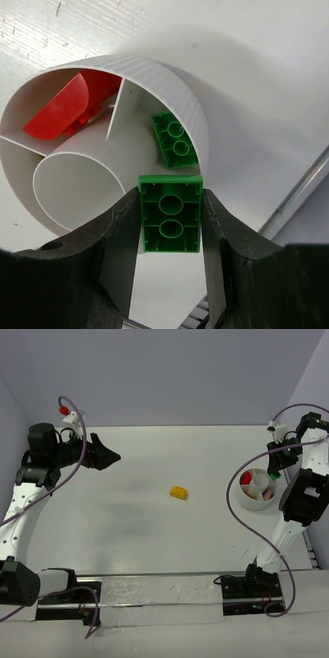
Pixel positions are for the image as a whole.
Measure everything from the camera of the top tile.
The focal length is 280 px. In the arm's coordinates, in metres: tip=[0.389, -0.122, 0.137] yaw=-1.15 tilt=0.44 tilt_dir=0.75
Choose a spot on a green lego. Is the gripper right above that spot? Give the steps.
Green lego: pixel (171, 203)
Going straight down, the gripper lands at: (171, 194)
Offset right in the image ≈ 0.001 m
Offset up in the image ≈ -0.003 m
Image right, in the arm's axes = (cos(yaw), sin(yaw)) = (cos(-1.15), sin(-1.15)) = (0.408, -0.913)
Image up, in the arm's axes = (-sin(yaw), cos(yaw)) = (0.913, 0.408)
Move = offset right · image right + offset up · image up = 0.001 · (0.408, -0.913) + (-0.003) · (0.913, 0.408) = (-0.002, -0.002) m
Goal = tip + move = (0.389, -0.122) + (-0.002, -0.002) = (0.387, -0.124) m
Length of the move = √((-0.002)² + (-0.002)²) = 0.003 m
Lined up (within 0.02 m)? 0.003 < 0.02, so yes
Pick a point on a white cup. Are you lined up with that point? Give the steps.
White cup: pixel (193, 126)
Going straight down, the gripper lands at: (171, 194)
Offset right in the image ≈ 0.007 m
Offset up in the image ≈ 0.024 m
Image right, in the arm's axes = (cos(yaw), sin(yaw)) = (cos(-1.15), sin(-1.15)) = (0.408, -0.913)
Image up, in the arm's axes = (-sin(yaw), cos(yaw)) = (0.913, 0.408)
Move = offset right · image right + offset up · image up = 0.007 · (0.408, -0.913) + 0.024 · (0.913, 0.408) = (0.025, 0.003) m
Goal = tip + move = (0.389, -0.122) + (0.025, 0.003) = (0.414, -0.119) m
Length of the move = √(0.025² + 0.003²) = 0.025 m
Lined up (within 0.02 m)? 0.025 ≥ 0.02, so no
